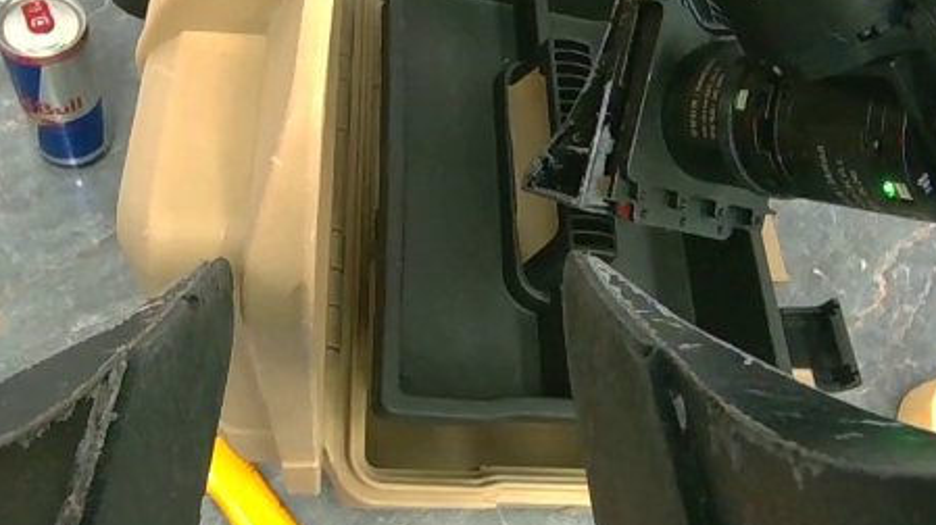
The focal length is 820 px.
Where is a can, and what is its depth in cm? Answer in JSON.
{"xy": [42, 28], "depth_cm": 47.6}
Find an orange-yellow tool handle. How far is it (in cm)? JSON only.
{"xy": [259, 517], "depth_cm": 47.3}
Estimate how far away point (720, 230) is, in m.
0.334
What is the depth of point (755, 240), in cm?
42.3
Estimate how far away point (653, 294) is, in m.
0.452
